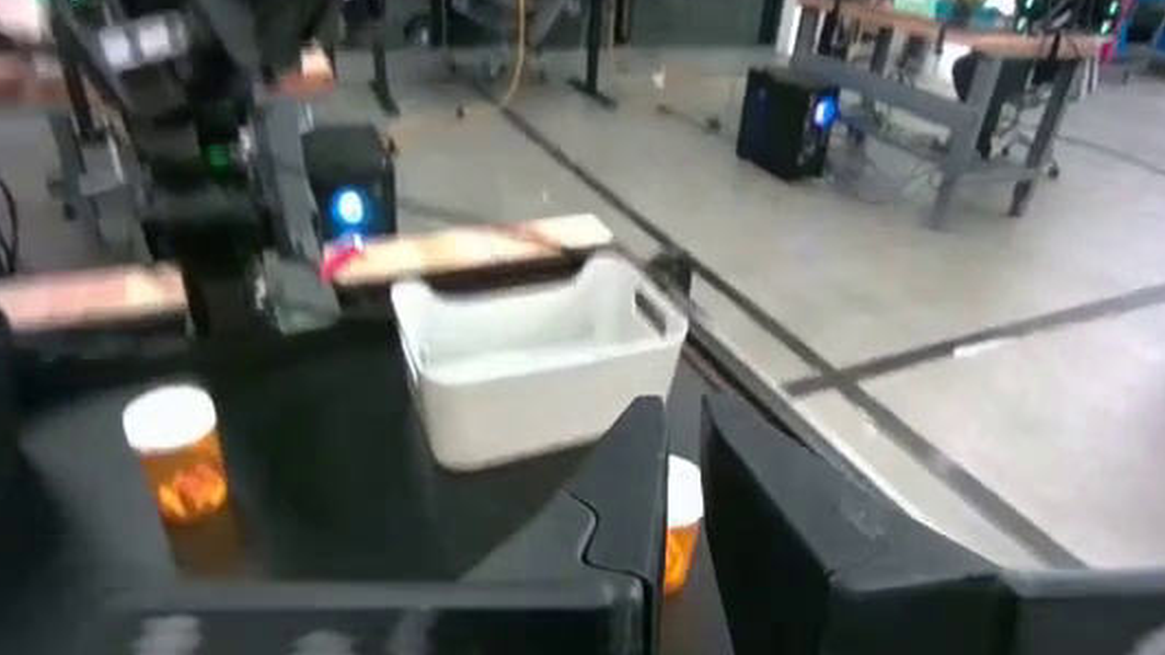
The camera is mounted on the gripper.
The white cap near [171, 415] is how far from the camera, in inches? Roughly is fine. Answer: roughly 16 in
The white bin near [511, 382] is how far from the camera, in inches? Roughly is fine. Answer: roughly 18 in
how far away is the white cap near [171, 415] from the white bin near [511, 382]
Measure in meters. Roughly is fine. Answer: roughly 0.20 m
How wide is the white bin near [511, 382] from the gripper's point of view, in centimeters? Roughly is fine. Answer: roughly 20 cm
